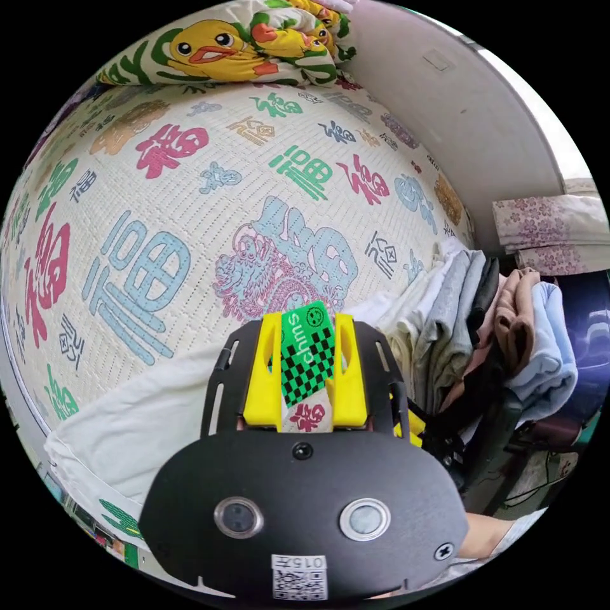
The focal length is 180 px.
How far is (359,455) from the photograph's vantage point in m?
0.043

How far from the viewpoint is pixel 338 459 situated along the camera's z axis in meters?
0.043

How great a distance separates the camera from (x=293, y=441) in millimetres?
48

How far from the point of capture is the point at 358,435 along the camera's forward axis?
0.161 ft

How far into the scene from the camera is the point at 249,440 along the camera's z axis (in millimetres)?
47

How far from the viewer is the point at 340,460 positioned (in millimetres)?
42

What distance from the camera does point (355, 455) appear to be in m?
0.043
